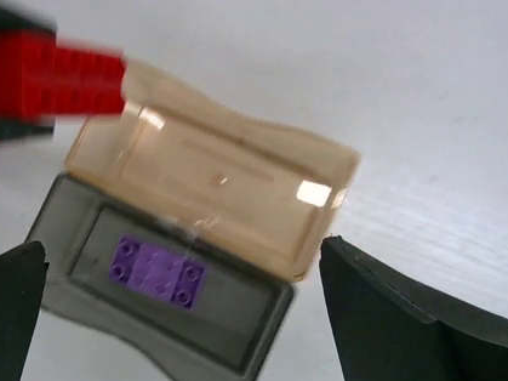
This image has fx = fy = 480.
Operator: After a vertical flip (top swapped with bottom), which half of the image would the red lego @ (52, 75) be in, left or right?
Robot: left
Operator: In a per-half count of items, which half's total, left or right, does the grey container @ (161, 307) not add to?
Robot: right
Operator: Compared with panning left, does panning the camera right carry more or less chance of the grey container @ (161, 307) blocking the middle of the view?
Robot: less
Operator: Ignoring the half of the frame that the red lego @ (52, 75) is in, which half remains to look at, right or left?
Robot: right
